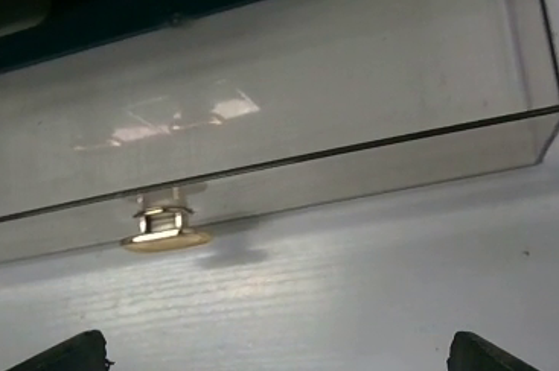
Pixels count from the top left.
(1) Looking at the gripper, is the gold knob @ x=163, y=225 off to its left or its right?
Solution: The gold knob @ x=163, y=225? left.
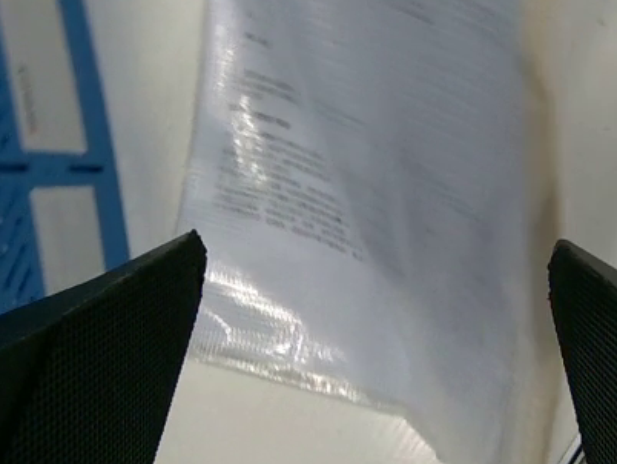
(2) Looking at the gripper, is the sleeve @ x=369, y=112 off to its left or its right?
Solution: The sleeve @ x=369, y=112? left.
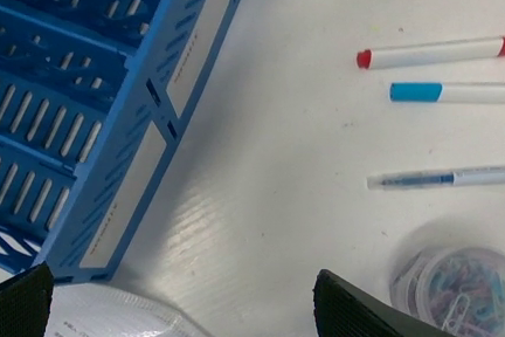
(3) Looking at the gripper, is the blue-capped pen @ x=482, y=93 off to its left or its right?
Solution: The blue-capped pen @ x=482, y=93? right.
